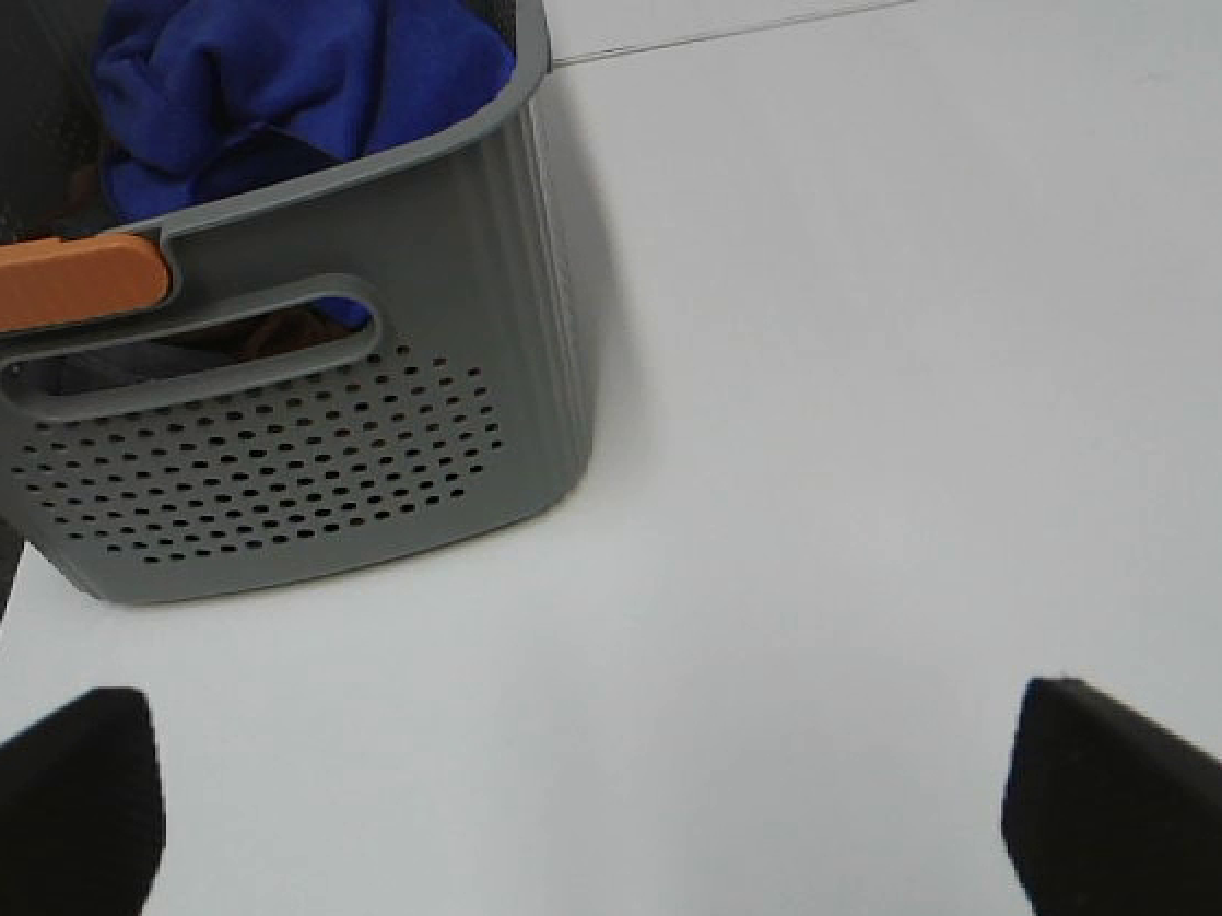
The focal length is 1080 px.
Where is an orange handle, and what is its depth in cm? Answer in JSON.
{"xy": [20, 287], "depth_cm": 30.0}
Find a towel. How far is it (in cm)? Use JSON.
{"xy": [285, 90], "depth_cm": 54.5}
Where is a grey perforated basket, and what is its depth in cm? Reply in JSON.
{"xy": [285, 460], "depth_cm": 38.6}
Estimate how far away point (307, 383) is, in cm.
35.9
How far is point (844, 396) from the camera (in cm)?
47.8
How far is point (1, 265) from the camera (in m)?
0.296
